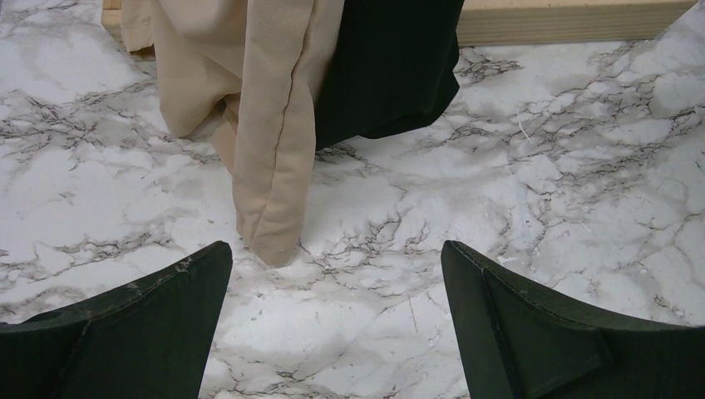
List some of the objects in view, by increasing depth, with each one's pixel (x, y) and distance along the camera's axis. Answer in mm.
beige cloth: [268, 61]; 155 mm
black cloth: [392, 64]; 236 mm

